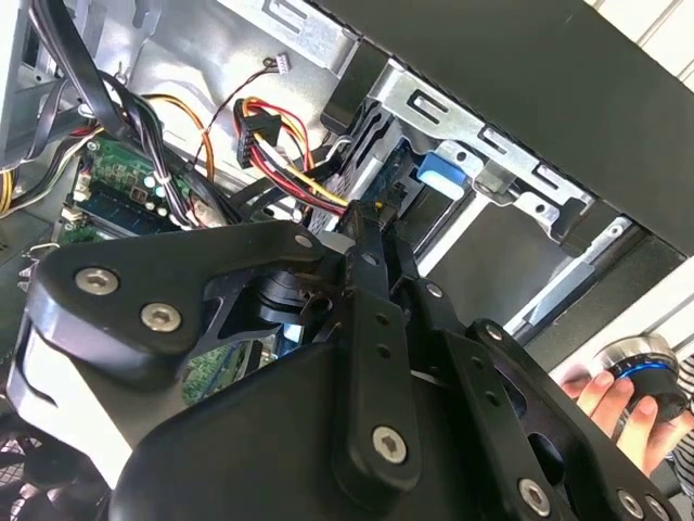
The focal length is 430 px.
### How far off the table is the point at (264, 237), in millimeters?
about 210 millimetres

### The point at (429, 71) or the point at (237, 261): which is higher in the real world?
the point at (237, 261)

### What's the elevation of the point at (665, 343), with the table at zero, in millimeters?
about 0 millimetres

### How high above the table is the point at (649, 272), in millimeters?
about 177 millimetres

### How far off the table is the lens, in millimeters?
about 302 millimetres

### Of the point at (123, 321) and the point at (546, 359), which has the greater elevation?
the point at (123, 321)

